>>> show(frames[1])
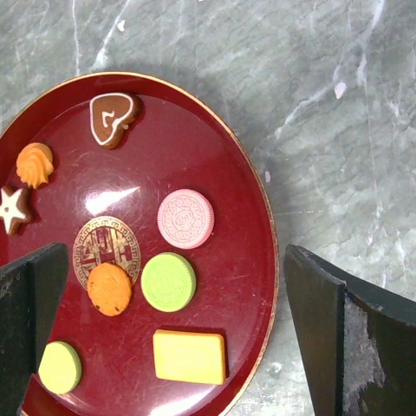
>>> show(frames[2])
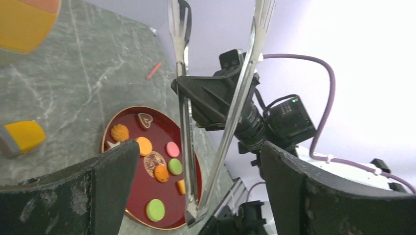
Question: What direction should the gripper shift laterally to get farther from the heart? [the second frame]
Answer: right

